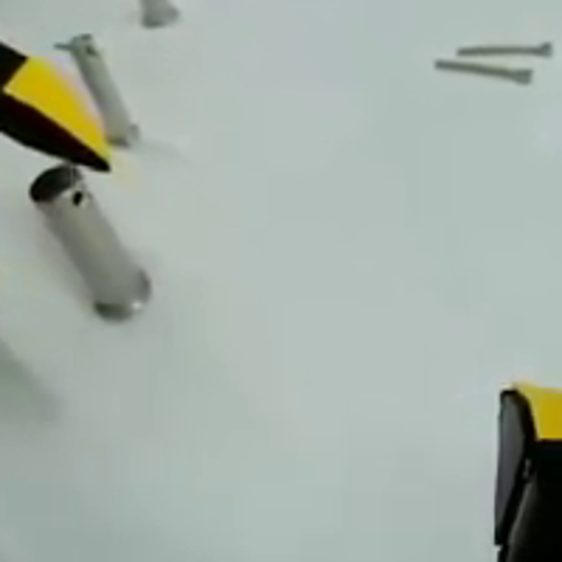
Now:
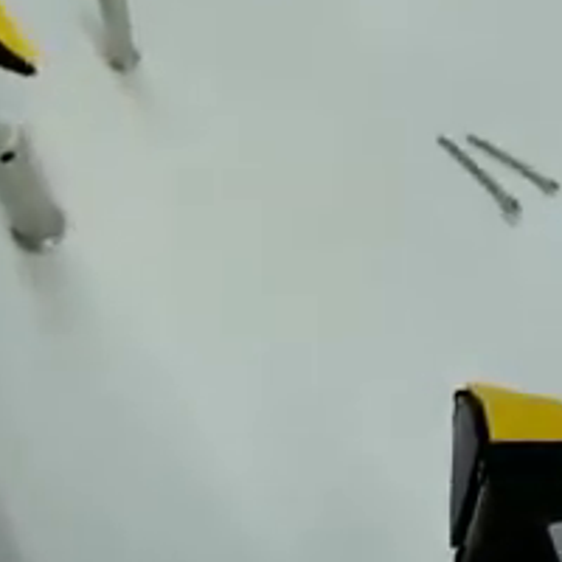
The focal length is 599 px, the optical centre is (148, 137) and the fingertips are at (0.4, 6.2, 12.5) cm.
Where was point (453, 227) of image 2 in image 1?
[474, 122]
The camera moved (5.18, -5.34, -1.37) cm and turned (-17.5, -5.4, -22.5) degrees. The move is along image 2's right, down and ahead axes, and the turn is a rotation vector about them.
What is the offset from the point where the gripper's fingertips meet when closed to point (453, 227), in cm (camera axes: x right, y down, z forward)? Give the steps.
Same point in image 1: (474, 122)
Lens distortion: large, but it mostly cancels out here
Corrected for the turn = (474, 122) rotated by (17.5, 5.4, 22.5) degrees = (575, 83)
Disparity in y = 83 - 227 = -144 px
Pixels from centre = 83 - 137 = -54 px
Depth = (focal length * move down - pixels from centre * move ahead) / disparity = (599 * (-5.34) - (-54) * (-1.37)) / (-144) = (-3198.66 - 73.98) / (-144) = -3272.64 / (-144) = 22.7 cm
Right of the camera ≈ 12.8 cm
Down from the camera ≈ 3.8 cm
From the fingertips = (right, down, depth) - fingertips = (12.8, 3.8, 22.7) - (0.4, 6.2, 12.5) = (12.4, -2.4, 10.2) cm
Is that point where the fingertips would close? no
